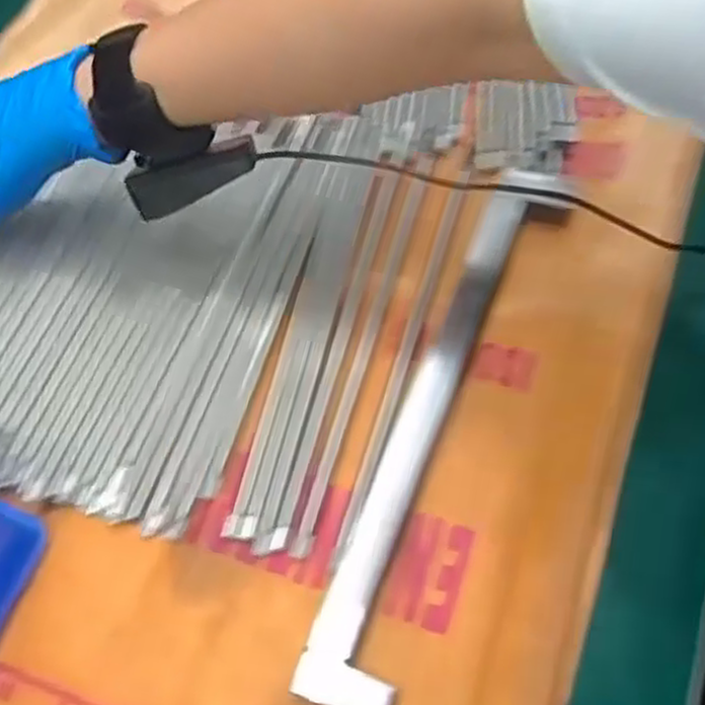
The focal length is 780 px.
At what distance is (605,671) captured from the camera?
19.75 inches

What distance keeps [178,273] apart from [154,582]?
7.39 inches

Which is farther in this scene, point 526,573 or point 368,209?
point 368,209

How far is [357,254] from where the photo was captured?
472 mm

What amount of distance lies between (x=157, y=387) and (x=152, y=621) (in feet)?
0.43

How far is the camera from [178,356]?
0.47m

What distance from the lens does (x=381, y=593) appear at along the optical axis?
1.315 ft

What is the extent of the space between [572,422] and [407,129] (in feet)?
0.72

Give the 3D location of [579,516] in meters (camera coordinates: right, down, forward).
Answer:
(0.121, 0.087, 0.413)

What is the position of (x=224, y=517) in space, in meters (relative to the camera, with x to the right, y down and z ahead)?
(-0.070, 0.090, 0.425)

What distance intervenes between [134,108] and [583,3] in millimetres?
206

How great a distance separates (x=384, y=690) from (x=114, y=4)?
502 millimetres

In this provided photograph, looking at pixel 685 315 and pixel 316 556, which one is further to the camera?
pixel 685 315

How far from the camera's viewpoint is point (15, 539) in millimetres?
401

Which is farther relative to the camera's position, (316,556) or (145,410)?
(145,410)

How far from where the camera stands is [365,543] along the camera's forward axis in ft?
1.31

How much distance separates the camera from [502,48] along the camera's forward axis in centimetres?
32.8

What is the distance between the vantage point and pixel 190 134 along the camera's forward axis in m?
0.40

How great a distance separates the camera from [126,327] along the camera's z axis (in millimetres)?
468

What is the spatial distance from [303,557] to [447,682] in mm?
95

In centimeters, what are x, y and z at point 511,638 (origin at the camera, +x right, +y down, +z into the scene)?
(7.9, 14.3, 38.6)
